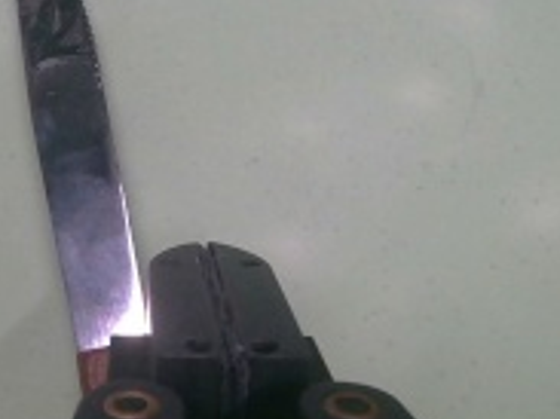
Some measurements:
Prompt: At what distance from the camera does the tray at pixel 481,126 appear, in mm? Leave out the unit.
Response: 149

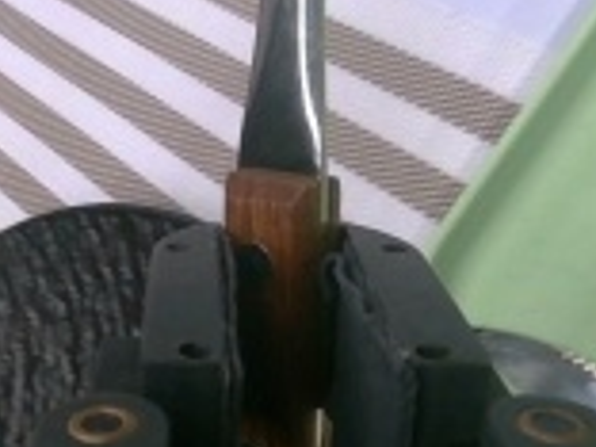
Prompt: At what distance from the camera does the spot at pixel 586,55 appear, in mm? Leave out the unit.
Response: 190

